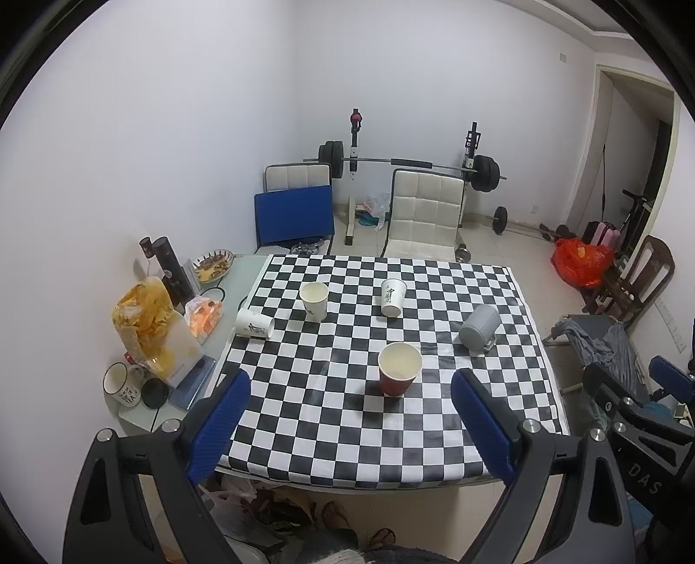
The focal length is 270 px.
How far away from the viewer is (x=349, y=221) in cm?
242.7

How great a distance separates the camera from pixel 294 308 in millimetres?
742

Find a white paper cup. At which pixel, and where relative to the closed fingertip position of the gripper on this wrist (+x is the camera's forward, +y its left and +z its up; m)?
(254, 323), offset (0.502, 0.231, -0.041)

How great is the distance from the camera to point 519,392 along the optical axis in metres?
0.530

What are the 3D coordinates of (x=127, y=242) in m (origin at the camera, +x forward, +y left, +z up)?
(0.537, 0.603, 0.139)

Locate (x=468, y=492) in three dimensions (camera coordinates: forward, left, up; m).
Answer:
(0.879, -0.551, -0.913)

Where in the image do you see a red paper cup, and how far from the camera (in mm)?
[399, 367], 498 mm

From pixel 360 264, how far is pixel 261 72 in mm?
1309

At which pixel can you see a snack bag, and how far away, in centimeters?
[147, 329], 44.0 centimeters

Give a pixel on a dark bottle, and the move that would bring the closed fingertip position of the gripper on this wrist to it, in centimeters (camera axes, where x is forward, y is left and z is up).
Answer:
(172, 269), offset (47.9, 47.6, 10.0)

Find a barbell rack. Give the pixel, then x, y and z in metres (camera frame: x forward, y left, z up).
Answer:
(408, 162), at (1.933, -0.488, 1.054)

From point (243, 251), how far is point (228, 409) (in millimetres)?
1341

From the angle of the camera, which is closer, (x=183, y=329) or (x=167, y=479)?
(x=167, y=479)

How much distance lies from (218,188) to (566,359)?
2277 mm

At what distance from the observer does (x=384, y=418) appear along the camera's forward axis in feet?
1.697

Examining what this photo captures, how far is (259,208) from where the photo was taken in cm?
139.8

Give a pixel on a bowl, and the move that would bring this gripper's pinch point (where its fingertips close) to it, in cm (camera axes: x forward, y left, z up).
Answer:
(213, 264), offset (73.9, 48.2, 13.8)

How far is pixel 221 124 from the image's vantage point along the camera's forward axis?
0.882m

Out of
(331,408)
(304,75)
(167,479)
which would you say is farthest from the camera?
(304,75)

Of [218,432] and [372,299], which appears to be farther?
[372,299]

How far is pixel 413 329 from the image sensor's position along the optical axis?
68.7cm

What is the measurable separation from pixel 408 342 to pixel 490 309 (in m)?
0.236

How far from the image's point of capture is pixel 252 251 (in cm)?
142.9
